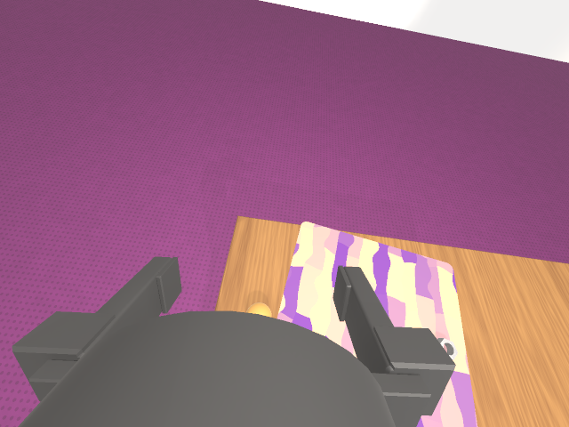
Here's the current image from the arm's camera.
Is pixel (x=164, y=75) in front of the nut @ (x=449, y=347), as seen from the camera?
no
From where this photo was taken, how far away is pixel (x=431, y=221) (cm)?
154.5 cm
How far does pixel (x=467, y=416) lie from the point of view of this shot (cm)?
30.9 cm
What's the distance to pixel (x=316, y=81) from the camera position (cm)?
229.5 cm
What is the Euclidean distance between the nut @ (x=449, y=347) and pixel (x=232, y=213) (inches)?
47.7 in
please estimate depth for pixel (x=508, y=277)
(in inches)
17.0 in
